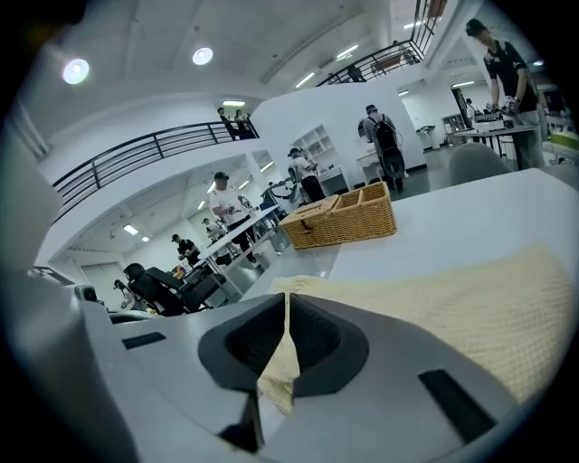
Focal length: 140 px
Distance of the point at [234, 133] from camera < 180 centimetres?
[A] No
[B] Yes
[A] No
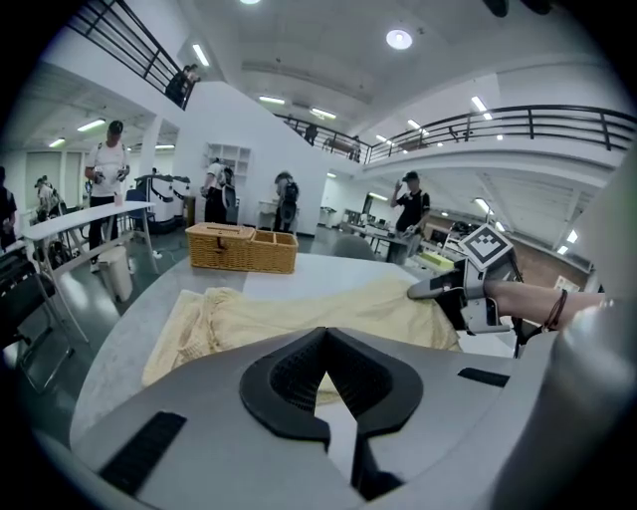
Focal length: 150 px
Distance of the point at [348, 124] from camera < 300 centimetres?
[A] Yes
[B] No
[B] No
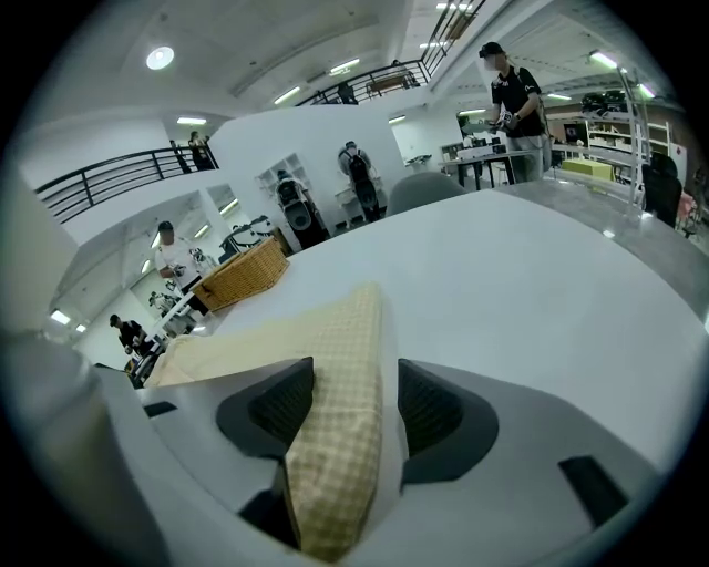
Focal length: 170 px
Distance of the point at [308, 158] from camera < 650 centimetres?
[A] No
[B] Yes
[B] Yes
